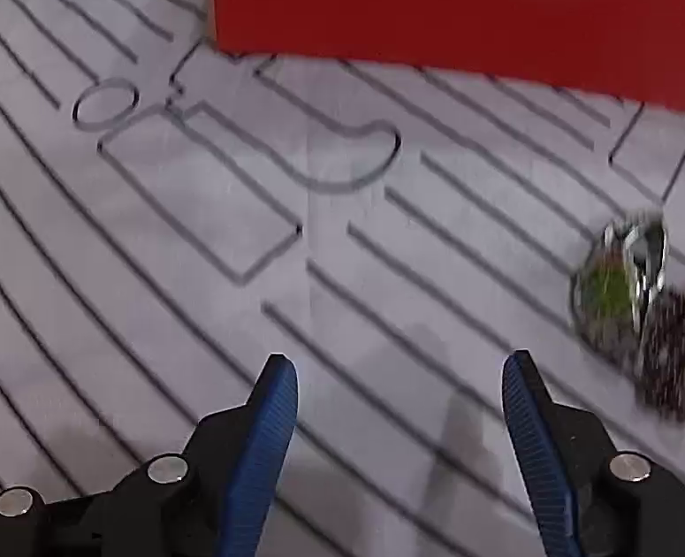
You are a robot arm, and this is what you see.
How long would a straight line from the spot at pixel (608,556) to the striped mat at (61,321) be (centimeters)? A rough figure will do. about 15 centimeters
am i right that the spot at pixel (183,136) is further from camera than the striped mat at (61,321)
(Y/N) Y
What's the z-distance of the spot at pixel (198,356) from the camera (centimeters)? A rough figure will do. about 14 centimeters
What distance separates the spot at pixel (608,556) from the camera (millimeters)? about 63 millimeters
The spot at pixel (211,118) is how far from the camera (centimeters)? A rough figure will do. about 18 centimeters
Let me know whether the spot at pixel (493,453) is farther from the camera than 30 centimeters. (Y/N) N
